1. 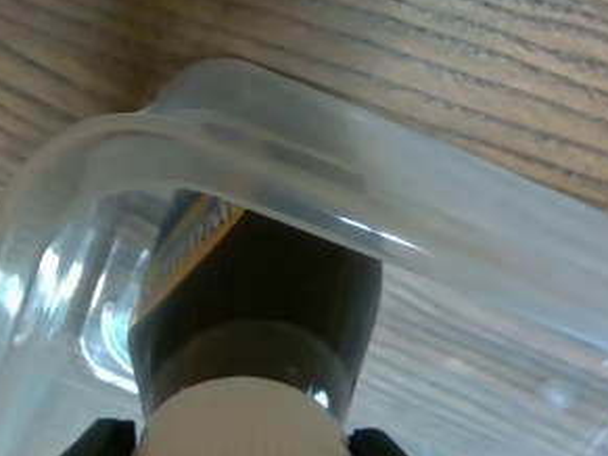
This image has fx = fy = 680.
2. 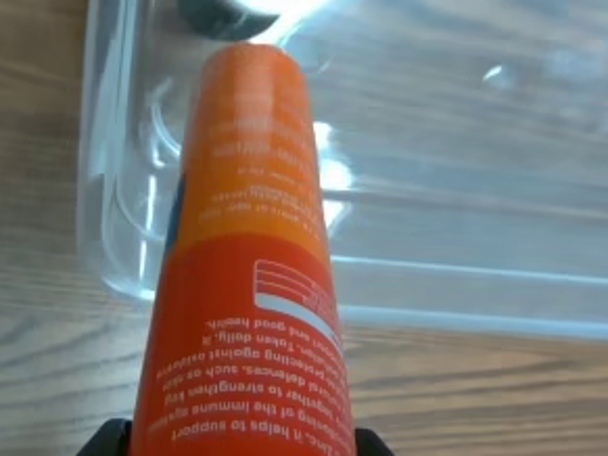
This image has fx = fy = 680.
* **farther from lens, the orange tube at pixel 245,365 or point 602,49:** Point 602,49.
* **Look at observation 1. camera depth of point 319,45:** 6.9 inches.
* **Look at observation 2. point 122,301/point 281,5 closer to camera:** Point 281,5.
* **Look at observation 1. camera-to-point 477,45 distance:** 7.0 inches.
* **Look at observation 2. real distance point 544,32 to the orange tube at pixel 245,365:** 9.9 inches.
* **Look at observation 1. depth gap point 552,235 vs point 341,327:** 3.5 inches.
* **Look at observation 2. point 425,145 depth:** 11.7 inches.
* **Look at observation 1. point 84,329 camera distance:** 8.1 inches.
